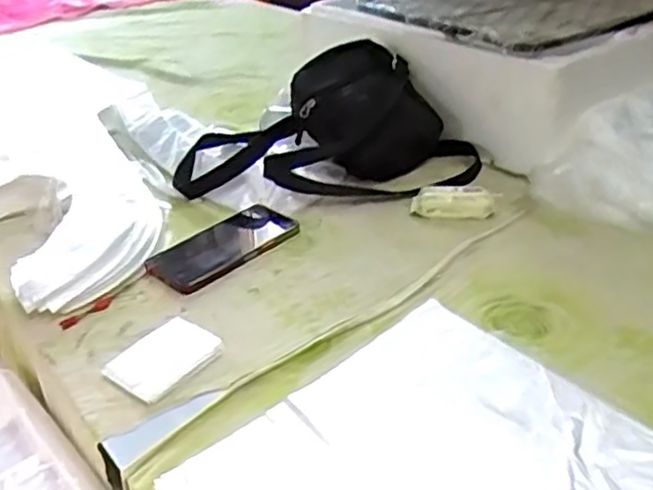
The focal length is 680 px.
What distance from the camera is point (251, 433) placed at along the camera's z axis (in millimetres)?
526

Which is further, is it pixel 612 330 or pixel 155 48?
pixel 155 48

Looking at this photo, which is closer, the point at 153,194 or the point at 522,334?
the point at 522,334

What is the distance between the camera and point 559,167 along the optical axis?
0.778 meters

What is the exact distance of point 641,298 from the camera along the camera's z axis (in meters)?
0.637

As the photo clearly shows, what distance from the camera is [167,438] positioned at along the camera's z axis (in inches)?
20.82

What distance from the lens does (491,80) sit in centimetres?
83.6

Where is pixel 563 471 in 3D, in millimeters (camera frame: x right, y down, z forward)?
(169, 161, 487)

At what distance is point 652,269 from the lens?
2.201ft

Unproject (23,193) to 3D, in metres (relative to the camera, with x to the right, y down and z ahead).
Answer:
(-0.368, -0.063, 0.829)

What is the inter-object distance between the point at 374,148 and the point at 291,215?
0.142 meters

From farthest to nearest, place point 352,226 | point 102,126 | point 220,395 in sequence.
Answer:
point 102,126, point 352,226, point 220,395

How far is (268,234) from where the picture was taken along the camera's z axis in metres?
0.779

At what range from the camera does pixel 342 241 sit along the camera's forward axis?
2.521ft

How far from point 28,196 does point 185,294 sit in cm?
28.5

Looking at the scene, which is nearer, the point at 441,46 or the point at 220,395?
the point at 220,395

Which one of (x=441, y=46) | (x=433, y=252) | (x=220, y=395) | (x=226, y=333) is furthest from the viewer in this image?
(x=441, y=46)

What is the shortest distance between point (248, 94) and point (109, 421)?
2.530 feet

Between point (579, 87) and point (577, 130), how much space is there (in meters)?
0.073

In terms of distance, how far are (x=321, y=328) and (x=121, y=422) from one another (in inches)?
7.50

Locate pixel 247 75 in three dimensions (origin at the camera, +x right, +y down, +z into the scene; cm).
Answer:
(-14.0, -30.0, 120.8)

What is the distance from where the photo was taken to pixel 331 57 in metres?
0.875

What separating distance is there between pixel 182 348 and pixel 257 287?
4.48 inches
